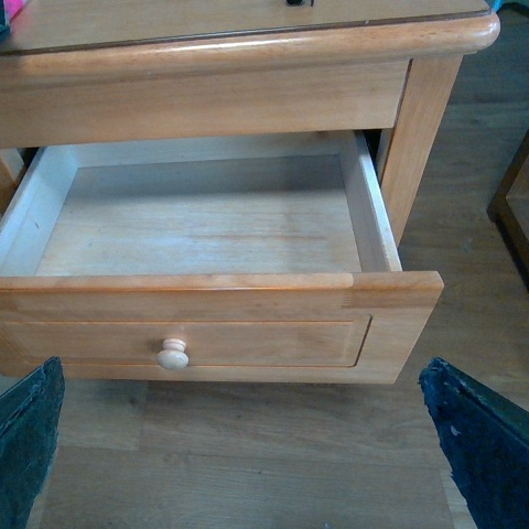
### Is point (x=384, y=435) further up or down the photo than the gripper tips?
down

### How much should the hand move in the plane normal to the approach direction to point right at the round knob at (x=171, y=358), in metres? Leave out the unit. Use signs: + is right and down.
[-0.03, 0.16]

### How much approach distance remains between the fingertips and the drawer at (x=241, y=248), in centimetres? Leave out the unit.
33

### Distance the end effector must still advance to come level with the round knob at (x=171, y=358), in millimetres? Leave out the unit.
181

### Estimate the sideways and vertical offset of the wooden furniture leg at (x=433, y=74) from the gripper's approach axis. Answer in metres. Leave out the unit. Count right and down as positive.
[0.17, -0.03]

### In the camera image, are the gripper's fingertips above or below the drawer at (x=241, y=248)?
below

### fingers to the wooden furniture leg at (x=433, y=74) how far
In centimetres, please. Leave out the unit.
34

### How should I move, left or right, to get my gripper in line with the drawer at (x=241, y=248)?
right

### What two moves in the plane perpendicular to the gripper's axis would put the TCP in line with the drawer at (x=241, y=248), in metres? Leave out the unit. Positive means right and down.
[0.03, 0.14]

